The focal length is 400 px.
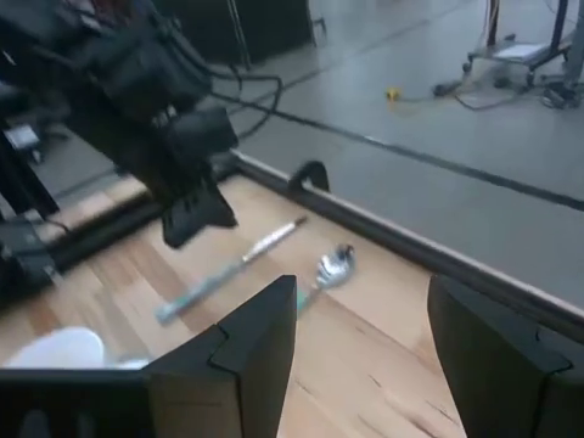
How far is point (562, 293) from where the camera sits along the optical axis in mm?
1346

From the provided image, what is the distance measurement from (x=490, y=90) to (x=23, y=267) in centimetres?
303.3

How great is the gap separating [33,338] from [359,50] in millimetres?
4237

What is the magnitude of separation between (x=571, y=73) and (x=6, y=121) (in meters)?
3.04

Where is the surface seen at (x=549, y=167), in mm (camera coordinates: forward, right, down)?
(1946, 1339, -270)

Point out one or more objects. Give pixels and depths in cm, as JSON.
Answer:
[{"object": "spoon", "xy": [330, 264], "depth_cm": 45.7}, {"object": "knife", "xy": [232, 270], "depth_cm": 50.4}]

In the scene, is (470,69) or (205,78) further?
(470,69)

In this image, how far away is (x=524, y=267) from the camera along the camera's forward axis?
148.4 cm

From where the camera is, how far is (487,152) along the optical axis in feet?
7.11

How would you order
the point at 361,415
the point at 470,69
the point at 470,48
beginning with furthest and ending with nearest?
the point at 470,48 → the point at 470,69 → the point at 361,415

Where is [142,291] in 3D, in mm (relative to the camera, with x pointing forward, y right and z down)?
(513, -186, 91)

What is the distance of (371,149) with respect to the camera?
2.46m

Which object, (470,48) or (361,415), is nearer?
(361,415)

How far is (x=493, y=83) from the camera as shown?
2866mm

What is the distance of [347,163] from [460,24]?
8.871 ft

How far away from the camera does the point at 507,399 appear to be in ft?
0.21

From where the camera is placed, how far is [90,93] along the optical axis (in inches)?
13.16

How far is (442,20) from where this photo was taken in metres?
4.20
